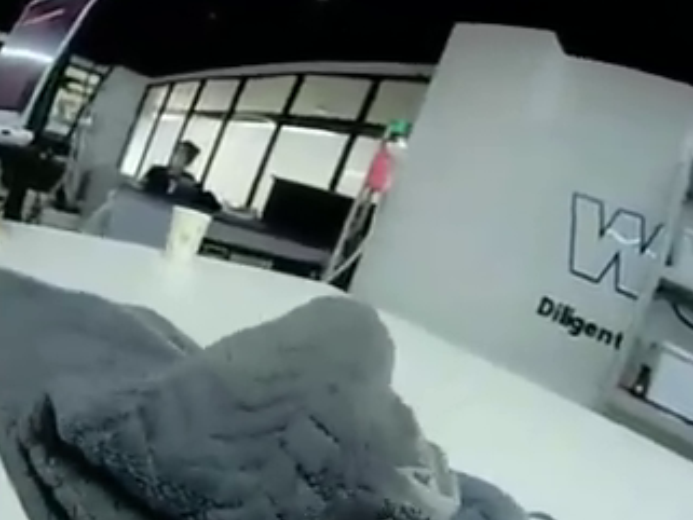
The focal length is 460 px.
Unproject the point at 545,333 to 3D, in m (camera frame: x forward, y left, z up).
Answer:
(2.349, -1.104, -0.382)

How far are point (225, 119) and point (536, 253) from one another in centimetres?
408.5

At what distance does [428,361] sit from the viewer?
2.149ft

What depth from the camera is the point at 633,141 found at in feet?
7.270

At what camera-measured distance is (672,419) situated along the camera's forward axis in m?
1.434

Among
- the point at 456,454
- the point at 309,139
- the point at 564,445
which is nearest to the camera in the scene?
the point at 456,454

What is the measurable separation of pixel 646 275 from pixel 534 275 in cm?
65.1

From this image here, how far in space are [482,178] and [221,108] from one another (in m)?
3.809

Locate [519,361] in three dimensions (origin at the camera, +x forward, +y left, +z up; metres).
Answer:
(2.409, -0.979, -0.554)

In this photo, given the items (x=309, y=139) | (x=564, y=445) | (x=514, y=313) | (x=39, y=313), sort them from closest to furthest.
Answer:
(x=39, y=313), (x=564, y=445), (x=514, y=313), (x=309, y=139)

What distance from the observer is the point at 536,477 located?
0.325 metres

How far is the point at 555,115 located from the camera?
2.488 meters

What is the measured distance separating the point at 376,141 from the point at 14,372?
12.662 feet

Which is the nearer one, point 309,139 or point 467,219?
point 467,219

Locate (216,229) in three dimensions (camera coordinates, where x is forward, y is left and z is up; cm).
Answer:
(231.5, 67.0, 17.0)

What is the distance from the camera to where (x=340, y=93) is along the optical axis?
420.7cm

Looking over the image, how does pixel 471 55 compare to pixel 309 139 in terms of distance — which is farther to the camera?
pixel 309 139

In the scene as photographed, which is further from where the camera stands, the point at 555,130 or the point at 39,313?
the point at 555,130

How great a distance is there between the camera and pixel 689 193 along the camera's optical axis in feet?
6.198

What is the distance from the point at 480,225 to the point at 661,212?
3.549 ft

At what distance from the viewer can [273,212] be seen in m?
4.208

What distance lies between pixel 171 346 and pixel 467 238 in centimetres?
250.5

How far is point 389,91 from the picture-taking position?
389.1 centimetres
